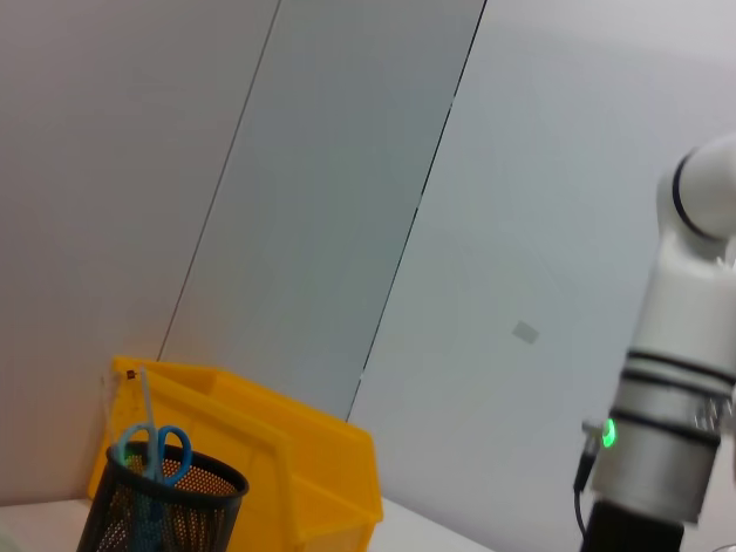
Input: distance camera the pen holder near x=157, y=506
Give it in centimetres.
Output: 37.0 cm, roughly.
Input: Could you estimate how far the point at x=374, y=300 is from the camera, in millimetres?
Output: About 978 mm from the camera.
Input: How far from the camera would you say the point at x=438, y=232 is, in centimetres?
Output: 99.3 cm.
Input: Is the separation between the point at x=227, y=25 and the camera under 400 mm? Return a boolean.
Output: False
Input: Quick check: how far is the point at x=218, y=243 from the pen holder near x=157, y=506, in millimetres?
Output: Looks like 338 mm.
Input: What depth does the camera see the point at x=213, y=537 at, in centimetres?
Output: Somewhere near 39.0 cm.
